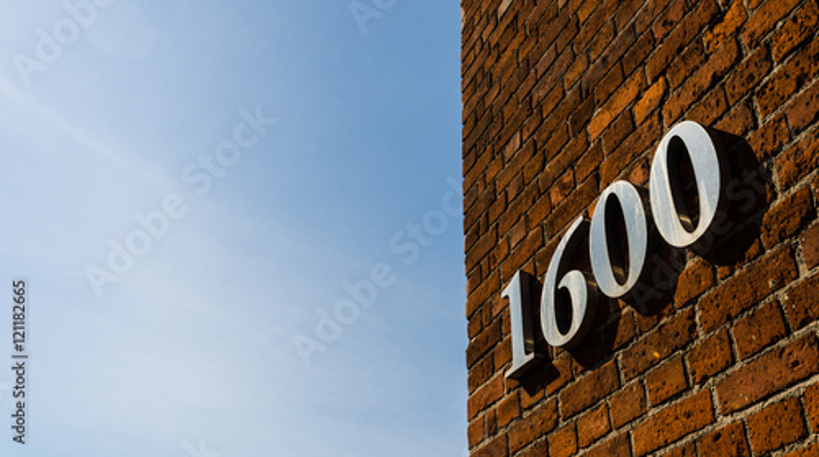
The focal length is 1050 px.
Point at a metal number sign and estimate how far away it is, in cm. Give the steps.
Location: (608, 246)
Edges: (506, 374), (716, 141)
Size in the image = √((716 − 506)² + (374 − 141)²) = 314 px
Actual size ≈ 52.7 cm
Distance = focal length × actual size / size in the image = 1050 × 52.7 / 314 = 176.2 cm
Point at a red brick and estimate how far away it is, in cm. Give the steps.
Location: (747, 287)
Edges: (701, 320), (791, 257)
Size in the image = √((791 − 701)² + (320 − 257)²) = 110 px
Actual size ≈ 15.9 cm
Distance = focal length × actual size / size in the image = 1050 × 15.9 / 110 = 151.8 cm
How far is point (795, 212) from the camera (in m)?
1.480
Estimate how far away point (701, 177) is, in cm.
159.5
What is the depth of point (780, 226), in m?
1.497
